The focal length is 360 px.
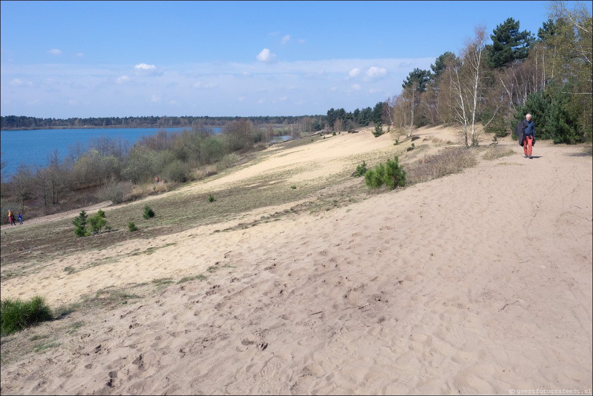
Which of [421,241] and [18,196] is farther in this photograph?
[18,196]

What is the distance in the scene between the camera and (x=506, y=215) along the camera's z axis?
224 inches

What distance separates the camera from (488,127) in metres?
22.5

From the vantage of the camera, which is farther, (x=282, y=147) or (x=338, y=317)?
(x=282, y=147)

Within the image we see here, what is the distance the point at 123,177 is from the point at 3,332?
155 ft

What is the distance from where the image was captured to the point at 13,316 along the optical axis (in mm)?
6043

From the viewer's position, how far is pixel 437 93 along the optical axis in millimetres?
44062

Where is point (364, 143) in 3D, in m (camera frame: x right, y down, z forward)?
(8.62, -6.86, 45.38)

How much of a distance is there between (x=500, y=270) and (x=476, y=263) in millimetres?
501

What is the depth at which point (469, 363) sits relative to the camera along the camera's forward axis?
132 inches

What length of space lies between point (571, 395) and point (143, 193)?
38992mm

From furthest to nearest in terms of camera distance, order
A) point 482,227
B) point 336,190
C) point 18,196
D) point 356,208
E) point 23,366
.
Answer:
point 18,196
point 336,190
point 356,208
point 482,227
point 23,366

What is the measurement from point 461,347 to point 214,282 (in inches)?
178

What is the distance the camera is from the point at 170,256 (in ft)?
33.3

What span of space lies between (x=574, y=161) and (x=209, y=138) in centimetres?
6650

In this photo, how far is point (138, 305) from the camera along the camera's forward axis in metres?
6.25

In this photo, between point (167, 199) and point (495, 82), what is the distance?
3483 centimetres

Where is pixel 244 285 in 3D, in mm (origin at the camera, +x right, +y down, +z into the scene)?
(-916, 1533, 6289)

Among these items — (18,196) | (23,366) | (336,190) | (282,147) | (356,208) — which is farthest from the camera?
(282,147)

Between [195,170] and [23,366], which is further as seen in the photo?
[195,170]

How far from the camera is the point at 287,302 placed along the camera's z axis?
5.29 metres

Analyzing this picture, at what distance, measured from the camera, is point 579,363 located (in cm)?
303

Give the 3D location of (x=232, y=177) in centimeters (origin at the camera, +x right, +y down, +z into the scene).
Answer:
(-686, -223, 3806)
